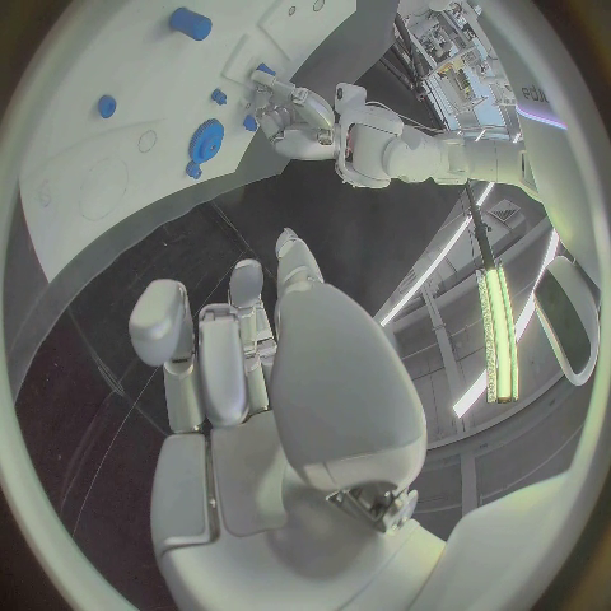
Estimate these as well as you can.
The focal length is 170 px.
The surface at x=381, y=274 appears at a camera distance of forty-nine inches.
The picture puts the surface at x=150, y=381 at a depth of twenty inches.
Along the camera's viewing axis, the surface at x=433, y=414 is seventy-five inches out.
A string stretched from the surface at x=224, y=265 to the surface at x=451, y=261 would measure one hundred thirty-nine inches.
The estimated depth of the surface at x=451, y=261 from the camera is ninety-three inches.
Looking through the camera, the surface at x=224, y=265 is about thirty-one inches away.
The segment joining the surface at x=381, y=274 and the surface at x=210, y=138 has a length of fifty-two inches.
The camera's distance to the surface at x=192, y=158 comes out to seven inches.
